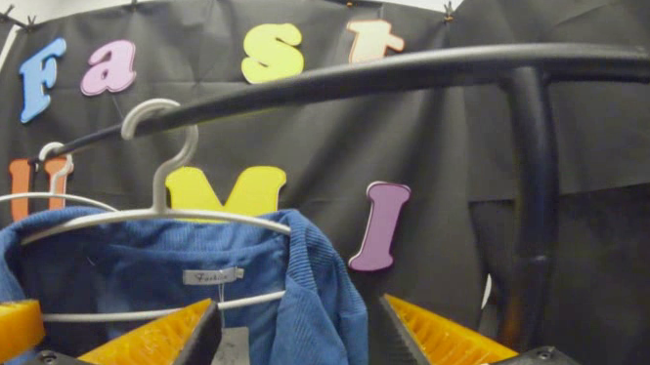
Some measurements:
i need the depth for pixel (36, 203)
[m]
0.663 metres
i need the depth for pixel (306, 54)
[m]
0.868 metres
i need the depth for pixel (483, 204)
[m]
0.823 metres
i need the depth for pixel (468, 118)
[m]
0.902 metres
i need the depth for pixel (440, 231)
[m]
0.844 metres
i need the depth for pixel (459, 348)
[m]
0.092 metres
